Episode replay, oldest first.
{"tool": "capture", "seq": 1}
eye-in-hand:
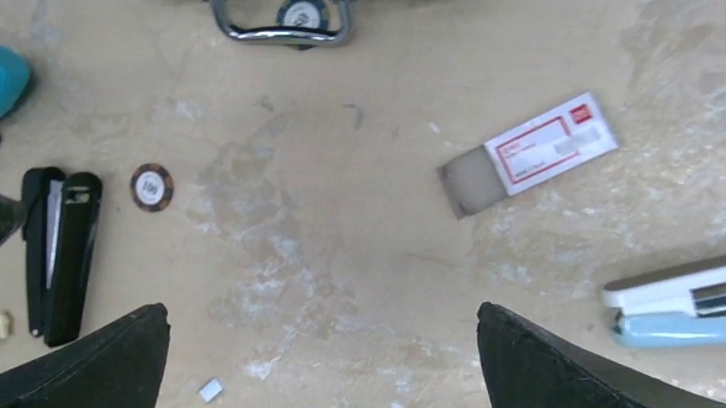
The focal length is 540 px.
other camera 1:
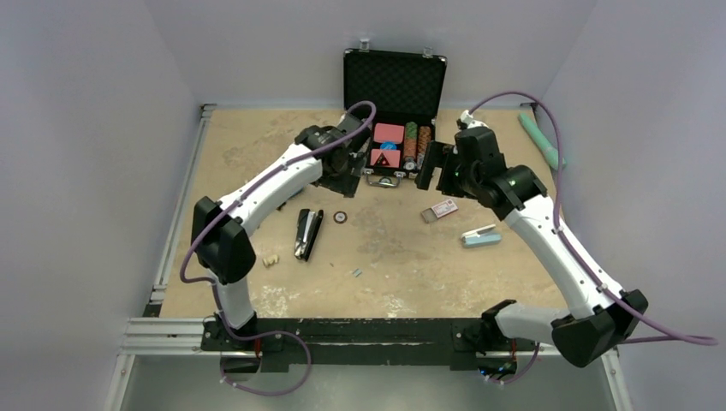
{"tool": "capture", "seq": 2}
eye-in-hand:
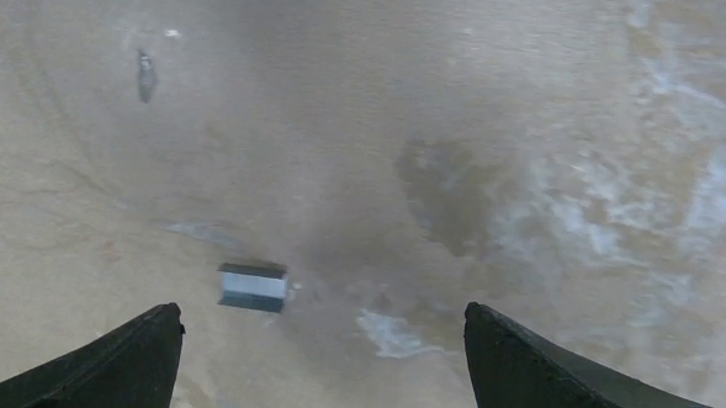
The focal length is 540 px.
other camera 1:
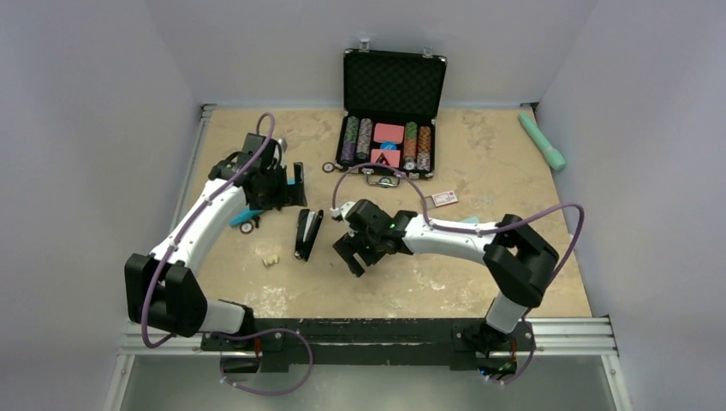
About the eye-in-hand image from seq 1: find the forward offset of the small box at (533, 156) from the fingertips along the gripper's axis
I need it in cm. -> 19.1 cm
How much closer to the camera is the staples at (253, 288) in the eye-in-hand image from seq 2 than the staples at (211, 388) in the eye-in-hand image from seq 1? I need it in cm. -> 26.5 cm
